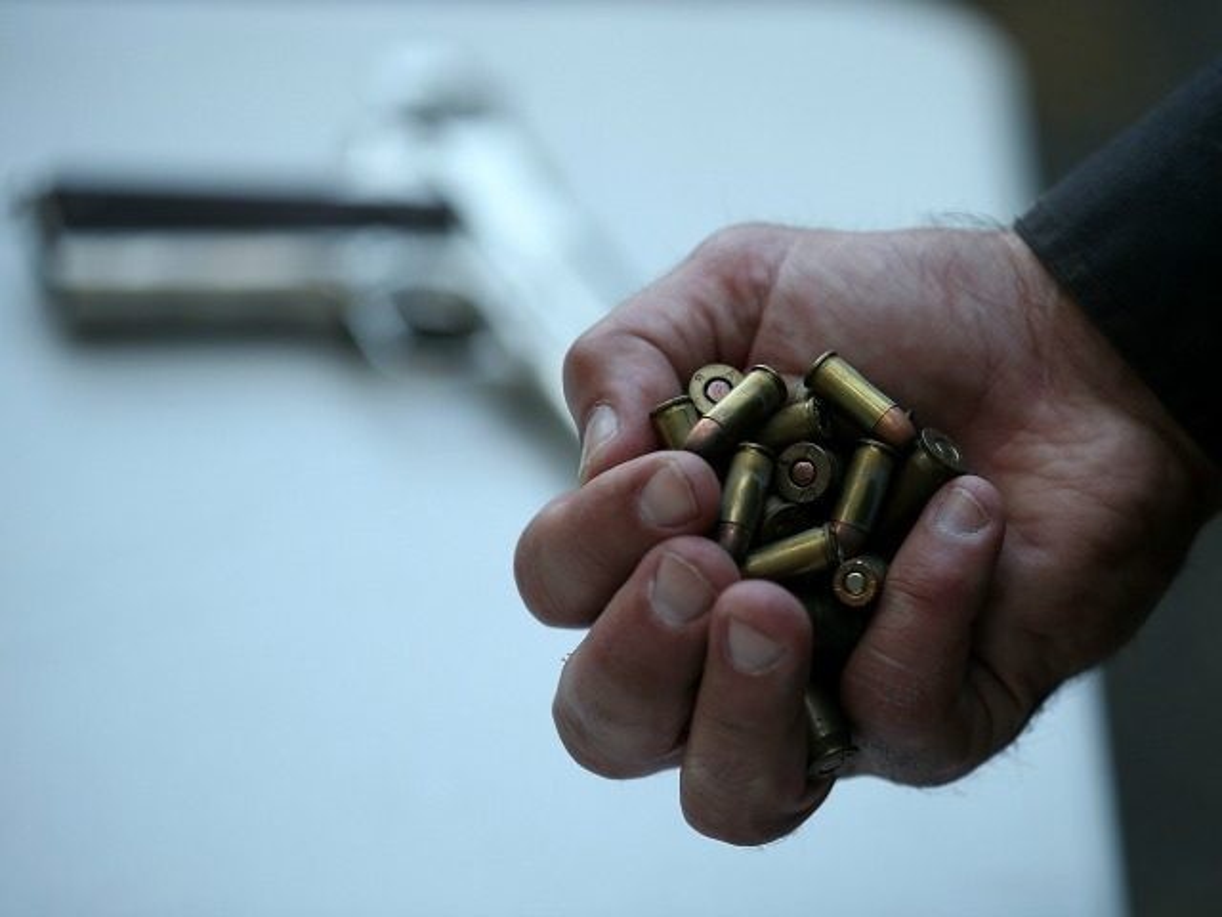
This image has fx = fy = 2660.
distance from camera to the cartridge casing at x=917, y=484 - 42.9 cm.
